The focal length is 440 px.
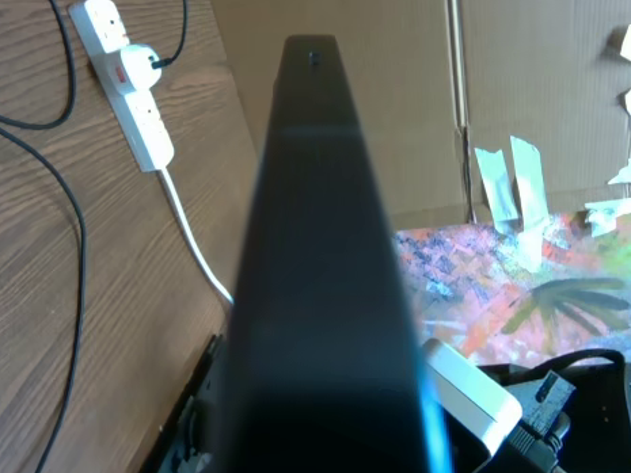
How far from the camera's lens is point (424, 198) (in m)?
0.965

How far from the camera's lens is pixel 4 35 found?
1.329ft

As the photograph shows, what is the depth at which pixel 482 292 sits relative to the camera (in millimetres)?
1066

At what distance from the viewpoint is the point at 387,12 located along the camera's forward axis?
0.796 m

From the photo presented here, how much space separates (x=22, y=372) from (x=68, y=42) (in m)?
0.345

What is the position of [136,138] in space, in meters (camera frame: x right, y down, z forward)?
(-0.227, -0.124, 0.556)

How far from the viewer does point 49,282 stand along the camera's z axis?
16.71 inches

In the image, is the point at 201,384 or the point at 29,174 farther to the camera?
the point at 201,384

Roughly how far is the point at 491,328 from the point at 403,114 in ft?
1.970

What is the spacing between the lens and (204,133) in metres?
0.753

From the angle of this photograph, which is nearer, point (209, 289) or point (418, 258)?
point (209, 289)

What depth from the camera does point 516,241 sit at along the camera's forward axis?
98.4cm

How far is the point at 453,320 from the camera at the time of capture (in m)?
1.130

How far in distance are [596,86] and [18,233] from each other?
926 millimetres

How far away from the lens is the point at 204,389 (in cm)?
61.4

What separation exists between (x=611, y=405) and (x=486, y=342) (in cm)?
98.9

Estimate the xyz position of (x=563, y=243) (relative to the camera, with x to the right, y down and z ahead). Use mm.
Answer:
(546, 15, 965)

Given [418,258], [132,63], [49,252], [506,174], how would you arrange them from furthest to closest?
[418,258], [506,174], [132,63], [49,252]

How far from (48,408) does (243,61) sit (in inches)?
27.94

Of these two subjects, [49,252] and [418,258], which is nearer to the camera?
[49,252]

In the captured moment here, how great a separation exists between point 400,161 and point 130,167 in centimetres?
56.3

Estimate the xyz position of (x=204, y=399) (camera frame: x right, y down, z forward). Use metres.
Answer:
(-0.151, 0.221, 0.598)

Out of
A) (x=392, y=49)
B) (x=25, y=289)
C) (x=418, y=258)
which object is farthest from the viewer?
(x=418, y=258)
